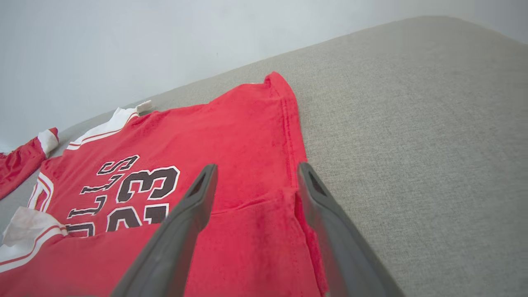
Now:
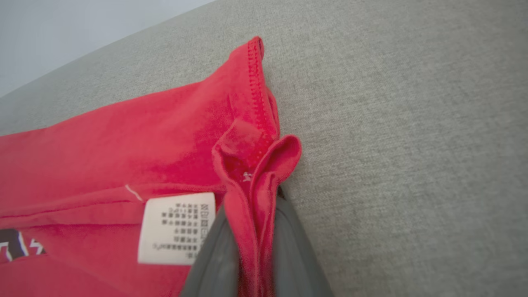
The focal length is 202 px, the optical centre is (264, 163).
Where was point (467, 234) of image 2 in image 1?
[377, 198]
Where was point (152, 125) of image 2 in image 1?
[219, 144]
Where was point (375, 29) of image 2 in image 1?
[350, 95]
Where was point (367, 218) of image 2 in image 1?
[330, 191]
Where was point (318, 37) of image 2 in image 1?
[317, 99]
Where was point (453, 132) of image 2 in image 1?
[379, 152]
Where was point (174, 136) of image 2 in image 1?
[233, 150]
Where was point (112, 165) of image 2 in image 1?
[198, 164]
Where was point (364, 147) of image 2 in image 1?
[333, 159]
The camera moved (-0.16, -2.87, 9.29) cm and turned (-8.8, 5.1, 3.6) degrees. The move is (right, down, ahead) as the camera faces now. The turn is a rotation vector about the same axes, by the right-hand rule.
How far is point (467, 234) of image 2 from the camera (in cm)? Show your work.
Same point in image 1: (377, 198)
Lens distortion: too large to triangulate
Depth ~ 7.1 cm
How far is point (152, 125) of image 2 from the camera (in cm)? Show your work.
Same point in image 1: (219, 144)
Lens distortion: small
With the camera's turn undone = (219, 144) rotated by (8.8, -5.1, -3.6) degrees = (196, 115)
Parallax in x = 196 - 152 = 44 px
Pixels from centre = 196 - 264 = -68 px
Depth = (focal length * move right - pixels from centre * move ahead) / parallax = (202 * (-0.16) - (-68) * 9.29) / 44 = (-32.32 - (-631.72)) / 44 = 599.4 / 44 = 13.6 cm
